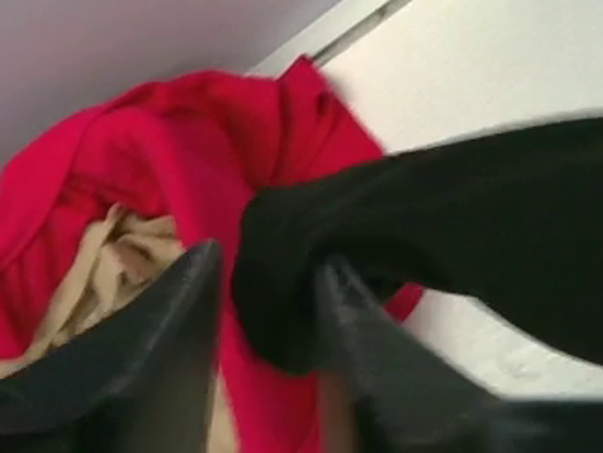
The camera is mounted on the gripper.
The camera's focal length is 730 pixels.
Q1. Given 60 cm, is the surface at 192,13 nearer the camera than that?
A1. Yes.

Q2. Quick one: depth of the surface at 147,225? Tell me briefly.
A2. Its depth is about 45.6 cm.

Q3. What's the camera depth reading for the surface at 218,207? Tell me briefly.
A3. About 39.0 cm.

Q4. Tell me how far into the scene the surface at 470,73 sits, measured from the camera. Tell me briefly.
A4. It's about 40.7 cm away.

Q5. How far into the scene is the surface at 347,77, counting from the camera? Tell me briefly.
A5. 45.1 cm or so.

